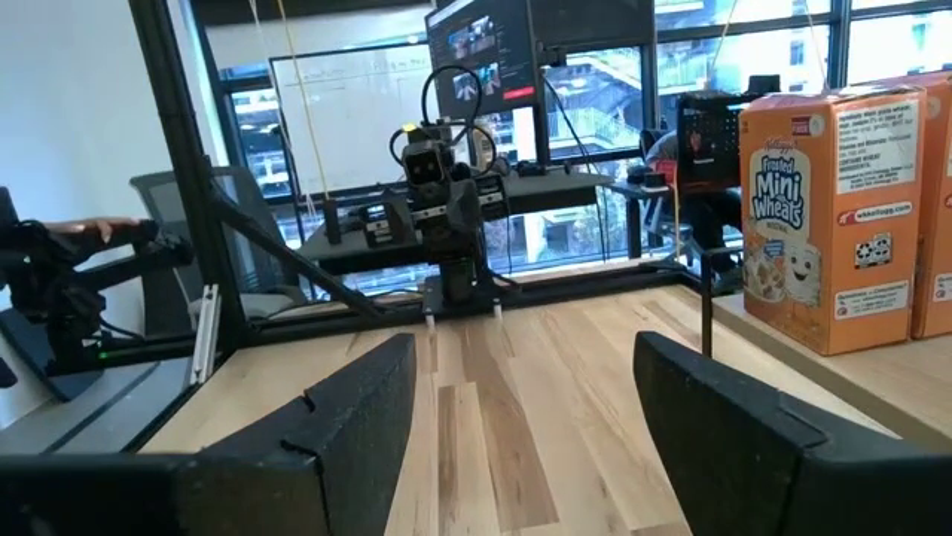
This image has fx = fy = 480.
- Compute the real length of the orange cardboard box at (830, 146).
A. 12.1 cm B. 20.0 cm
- A.
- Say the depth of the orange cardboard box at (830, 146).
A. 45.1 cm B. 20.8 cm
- B.
